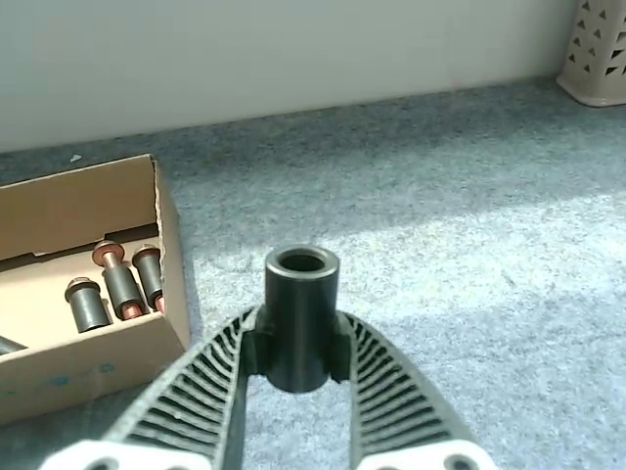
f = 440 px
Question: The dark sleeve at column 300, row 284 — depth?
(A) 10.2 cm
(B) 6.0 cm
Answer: A

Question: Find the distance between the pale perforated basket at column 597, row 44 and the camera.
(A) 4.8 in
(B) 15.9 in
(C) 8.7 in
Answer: B

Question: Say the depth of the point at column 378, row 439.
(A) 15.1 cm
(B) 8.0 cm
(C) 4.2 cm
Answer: B

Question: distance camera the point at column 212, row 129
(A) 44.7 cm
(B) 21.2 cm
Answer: A

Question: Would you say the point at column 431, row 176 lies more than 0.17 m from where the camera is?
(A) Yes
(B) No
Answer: A

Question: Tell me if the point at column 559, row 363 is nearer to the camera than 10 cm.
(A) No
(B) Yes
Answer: A

